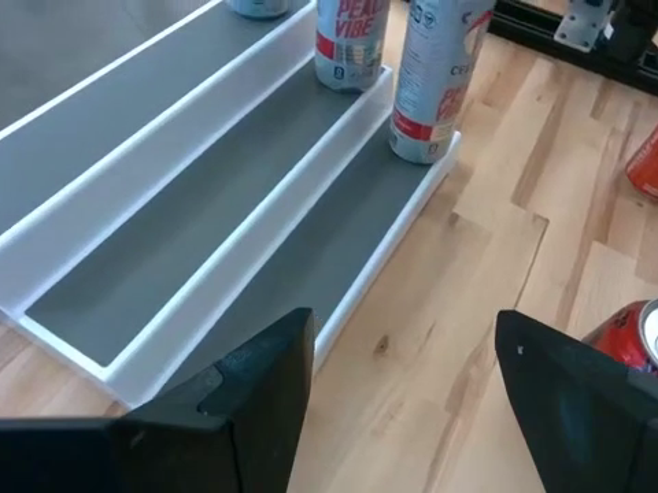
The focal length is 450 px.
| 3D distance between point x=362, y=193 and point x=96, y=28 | 2158 millimetres. |
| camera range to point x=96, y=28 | 2030 millimetres. |
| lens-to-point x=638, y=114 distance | 510 millimetres. |
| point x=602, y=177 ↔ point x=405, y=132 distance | 241 millimetres. |
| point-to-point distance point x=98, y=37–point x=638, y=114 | 2148 millimetres. |
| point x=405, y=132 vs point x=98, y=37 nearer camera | Point x=405, y=132. |
